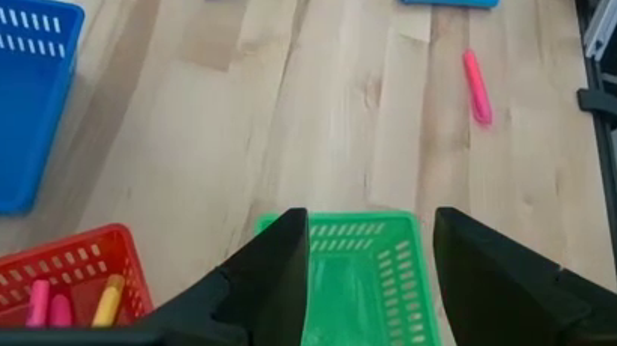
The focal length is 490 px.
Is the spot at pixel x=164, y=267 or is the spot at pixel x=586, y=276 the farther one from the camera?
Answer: the spot at pixel x=586, y=276
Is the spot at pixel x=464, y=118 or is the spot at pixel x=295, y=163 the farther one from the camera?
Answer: the spot at pixel x=464, y=118
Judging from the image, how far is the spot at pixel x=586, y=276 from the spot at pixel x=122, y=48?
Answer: ~0.447 m
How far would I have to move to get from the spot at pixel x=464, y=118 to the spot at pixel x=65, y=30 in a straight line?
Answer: ~0.350 m
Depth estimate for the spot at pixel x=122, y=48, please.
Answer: ~0.403 m
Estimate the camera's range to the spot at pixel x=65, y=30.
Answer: ~0.358 m
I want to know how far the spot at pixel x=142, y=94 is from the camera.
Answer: ~0.391 m
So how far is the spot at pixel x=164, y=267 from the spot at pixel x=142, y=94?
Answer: ~0.140 m
